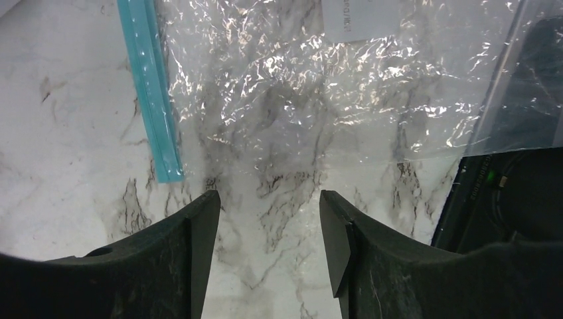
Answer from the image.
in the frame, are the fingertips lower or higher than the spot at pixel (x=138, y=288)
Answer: higher
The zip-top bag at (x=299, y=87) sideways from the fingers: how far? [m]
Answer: right by 0.017 m
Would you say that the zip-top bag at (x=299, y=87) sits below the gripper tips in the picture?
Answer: no
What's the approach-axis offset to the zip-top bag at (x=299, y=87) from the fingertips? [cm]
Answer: 6.0 cm
